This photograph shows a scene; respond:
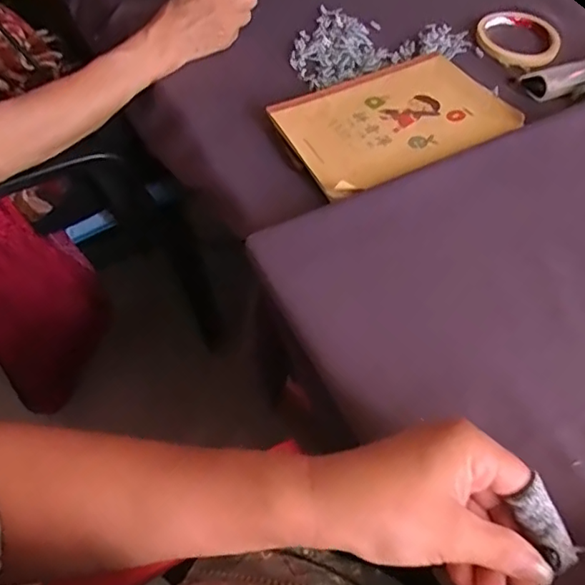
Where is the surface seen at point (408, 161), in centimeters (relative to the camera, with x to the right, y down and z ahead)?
(10.9, -12.3, 50.6)

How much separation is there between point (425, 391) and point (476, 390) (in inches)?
1.32

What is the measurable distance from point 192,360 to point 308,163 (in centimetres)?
71.2

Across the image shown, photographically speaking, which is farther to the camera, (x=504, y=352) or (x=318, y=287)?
(x=318, y=287)

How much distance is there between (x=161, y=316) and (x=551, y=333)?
2.570 feet

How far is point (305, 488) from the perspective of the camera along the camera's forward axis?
0.838 ft

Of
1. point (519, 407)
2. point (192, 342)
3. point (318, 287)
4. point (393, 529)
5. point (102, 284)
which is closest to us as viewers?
point (393, 529)

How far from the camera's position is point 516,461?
0.881 feet

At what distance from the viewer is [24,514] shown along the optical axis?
272mm

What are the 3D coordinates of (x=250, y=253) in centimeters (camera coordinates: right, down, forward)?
(-3.4, -3.1, 43.2)

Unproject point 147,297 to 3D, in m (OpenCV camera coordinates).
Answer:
(-0.266, 0.010, 0.988)

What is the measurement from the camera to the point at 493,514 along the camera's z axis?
28.7 centimetres

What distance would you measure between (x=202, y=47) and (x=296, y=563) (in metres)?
0.533

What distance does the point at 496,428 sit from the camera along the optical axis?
1.138 feet

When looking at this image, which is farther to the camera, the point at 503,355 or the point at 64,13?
the point at 64,13

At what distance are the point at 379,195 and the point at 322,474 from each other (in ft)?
0.848

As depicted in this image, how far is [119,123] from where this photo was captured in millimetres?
603

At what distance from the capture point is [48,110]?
515mm

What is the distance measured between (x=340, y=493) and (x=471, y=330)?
0.181 m

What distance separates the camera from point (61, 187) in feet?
2.073

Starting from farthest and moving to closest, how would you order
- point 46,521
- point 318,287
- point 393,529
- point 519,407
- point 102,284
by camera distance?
1. point 102,284
2. point 318,287
3. point 519,407
4. point 46,521
5. point 393,529

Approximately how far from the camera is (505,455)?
26.8 centimetres

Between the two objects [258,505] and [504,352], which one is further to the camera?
[504,352]
